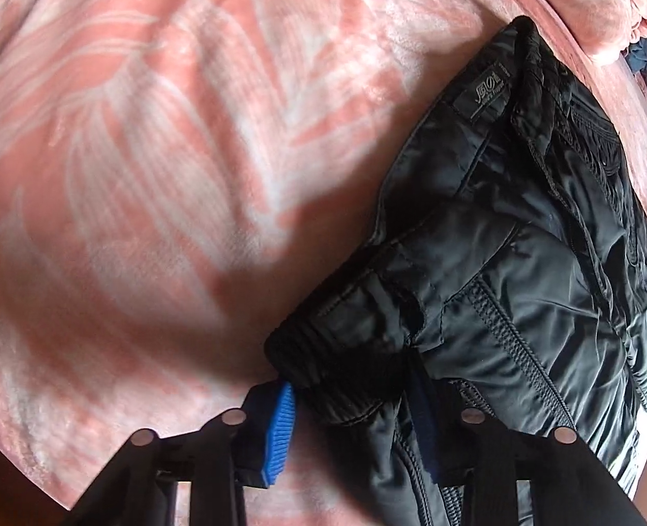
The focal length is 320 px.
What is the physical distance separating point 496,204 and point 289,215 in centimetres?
9.9

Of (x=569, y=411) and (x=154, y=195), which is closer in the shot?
(x=154, y=195)

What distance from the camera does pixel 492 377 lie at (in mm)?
123

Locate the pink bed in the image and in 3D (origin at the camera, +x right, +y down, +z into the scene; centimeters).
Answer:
(120, 140), at (-7.5, -4.5, 9.3)

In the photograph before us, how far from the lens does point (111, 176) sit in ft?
0.300

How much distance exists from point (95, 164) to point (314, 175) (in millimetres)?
85

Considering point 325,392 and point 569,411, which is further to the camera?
point 569,411

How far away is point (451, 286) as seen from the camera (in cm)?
11.4

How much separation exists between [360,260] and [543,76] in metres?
0.213

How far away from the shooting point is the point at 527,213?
140mm

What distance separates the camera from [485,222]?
0.125m

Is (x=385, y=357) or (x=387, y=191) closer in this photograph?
(x=385, y=357)

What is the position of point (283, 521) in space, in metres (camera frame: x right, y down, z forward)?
(-0.019, 0.104, 0.097)

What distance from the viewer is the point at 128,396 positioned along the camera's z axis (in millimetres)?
87

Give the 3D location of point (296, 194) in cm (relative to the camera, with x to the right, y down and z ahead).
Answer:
(-1.0, -2.5, 11.5)

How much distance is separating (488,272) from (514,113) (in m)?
0.105

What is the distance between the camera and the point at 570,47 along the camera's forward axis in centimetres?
26.0

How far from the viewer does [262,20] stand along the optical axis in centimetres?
11.3
